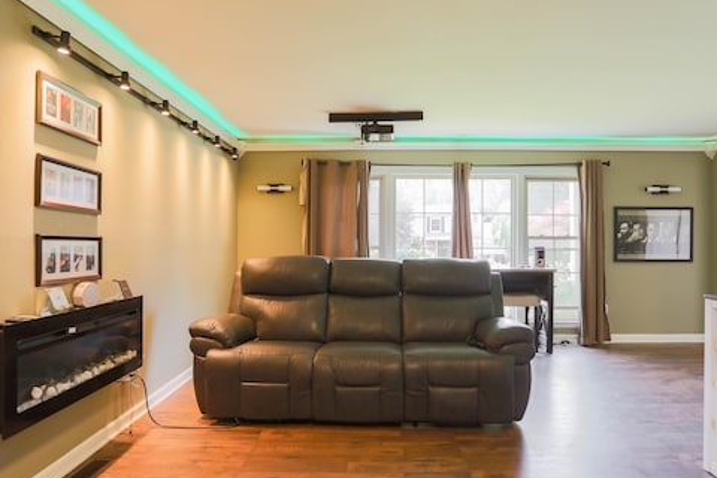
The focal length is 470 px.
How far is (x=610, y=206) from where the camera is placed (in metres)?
5.81

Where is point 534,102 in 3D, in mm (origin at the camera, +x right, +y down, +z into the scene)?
(1551, -1205, 4242)

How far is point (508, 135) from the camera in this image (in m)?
5.55

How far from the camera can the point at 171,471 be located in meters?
2.45

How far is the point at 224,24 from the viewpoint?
2779 millimetres

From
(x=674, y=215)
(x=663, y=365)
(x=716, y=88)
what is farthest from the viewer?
(x=674, y=215)

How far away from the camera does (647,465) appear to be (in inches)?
99.3

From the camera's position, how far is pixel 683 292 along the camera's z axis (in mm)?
5763

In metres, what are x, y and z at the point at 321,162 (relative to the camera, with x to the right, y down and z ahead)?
(-0.44, -0.92, 5.73)

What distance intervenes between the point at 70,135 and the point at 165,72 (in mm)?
1231

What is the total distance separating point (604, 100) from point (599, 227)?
1965mm

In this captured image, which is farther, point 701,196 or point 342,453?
point 701,196

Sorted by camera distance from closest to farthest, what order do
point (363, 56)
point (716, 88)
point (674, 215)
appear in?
1. point (363, 56)
2. point (716, 88)
3. point (674, 215)

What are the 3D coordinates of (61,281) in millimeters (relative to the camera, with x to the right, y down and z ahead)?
(-1517, 219, 2423)

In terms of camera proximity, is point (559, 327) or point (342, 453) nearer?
point (342, 453)

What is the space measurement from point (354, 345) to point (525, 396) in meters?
1.18

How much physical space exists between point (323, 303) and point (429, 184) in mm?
2764

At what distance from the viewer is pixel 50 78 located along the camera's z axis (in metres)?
2.35

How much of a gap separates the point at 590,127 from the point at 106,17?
4622 mm

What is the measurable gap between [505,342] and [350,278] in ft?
4.28

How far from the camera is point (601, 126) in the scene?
509 cm

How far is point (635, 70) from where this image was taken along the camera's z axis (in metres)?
3.48

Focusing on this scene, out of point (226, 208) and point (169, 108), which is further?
point (226, 208)
